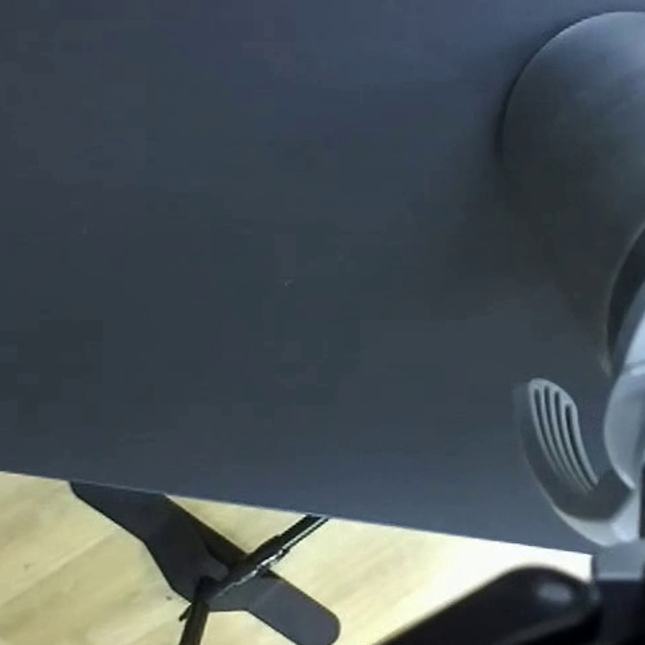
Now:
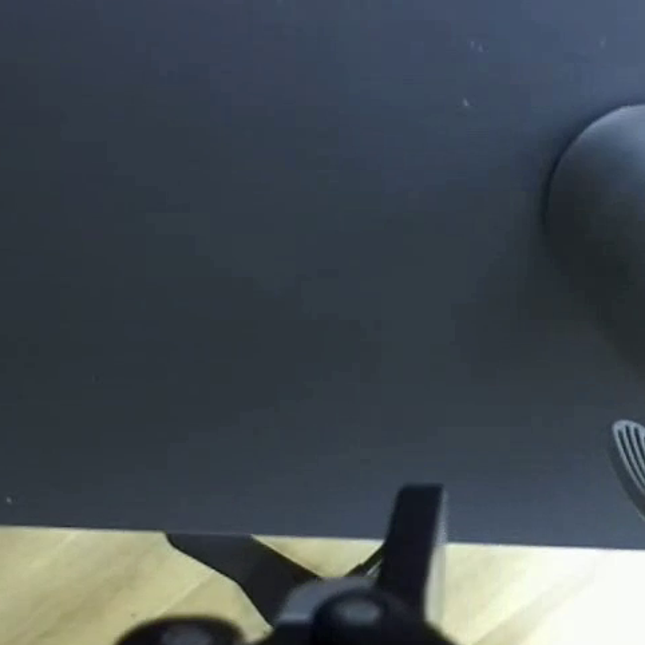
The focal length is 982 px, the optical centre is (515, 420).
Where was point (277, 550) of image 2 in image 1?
[190, 512]
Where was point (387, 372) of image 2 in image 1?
[282, 305]
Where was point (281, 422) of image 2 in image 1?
[146, 351]
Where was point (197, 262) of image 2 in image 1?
[50, 136]
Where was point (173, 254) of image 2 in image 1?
[19, 122]
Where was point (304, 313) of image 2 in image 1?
[183, 219]
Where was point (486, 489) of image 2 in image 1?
[392, 460]
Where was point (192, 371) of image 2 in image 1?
[36, 275]
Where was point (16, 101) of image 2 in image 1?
out of view
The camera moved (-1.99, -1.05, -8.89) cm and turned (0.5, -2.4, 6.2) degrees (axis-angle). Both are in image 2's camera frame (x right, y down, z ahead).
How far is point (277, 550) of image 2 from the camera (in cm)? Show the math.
In image 1: (190, 512)
Lens distortion: small
Corrected for the turn = (190, 512) rotated by (-0.5, 2.4, -6.2) degrees = (247, 551)
Shift in x = 247 - 277 = -30 px
Pixels from centre = 247 - 515 = -268 px
Depth = (focal length × move right - pixels from centre × move ahead) / shift = (982 × (-1.99) - (-268) × (-8.89)) / (-30) = (-1954.18 - 2382.52) / (-30) = -4336.7 / (-30) = 144.6 cm
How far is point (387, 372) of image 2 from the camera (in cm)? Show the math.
In image 1: (282, 305)
Lens distortion: small
Corrected for the turn = (282, 305) rotated by (-0.5, 2.4, -6.2) degrees = (315, 338)
Shift in x = 315 - 387 = -72 px
Pixels from centre = 315 - 515 = -200 px
Depth = (focal length × move right - pixels from centre × move ahead) / shift = (982 × (-1.99) - (-200) × (-8.89)) / (-72) = (-1954.18 - 1778) / (-72) = -3732.18 / (-72) = 51.8 cm
